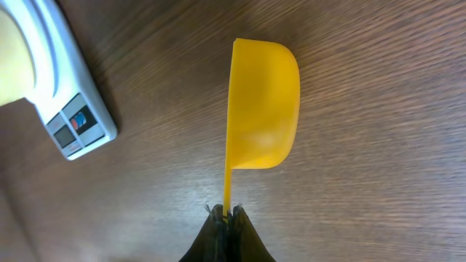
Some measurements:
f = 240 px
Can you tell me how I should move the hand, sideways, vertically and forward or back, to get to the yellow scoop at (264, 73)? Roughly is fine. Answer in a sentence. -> My fingers reach the yellow scoop at (264, 73) once I move 2 cm to the right, 5 cm up and 4 cm forward.
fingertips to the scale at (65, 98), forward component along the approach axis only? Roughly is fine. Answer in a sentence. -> The along-axis distance from the fingertips to the scale works out to 20 cm.
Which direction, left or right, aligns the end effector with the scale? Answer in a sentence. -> With respect to the fingers, the scale is located on the left.
